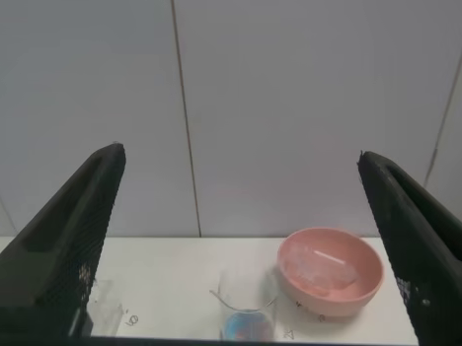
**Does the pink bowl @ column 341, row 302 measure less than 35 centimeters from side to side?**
yes

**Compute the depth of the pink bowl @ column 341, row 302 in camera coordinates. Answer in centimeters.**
The depth is 40.5 centimeters.

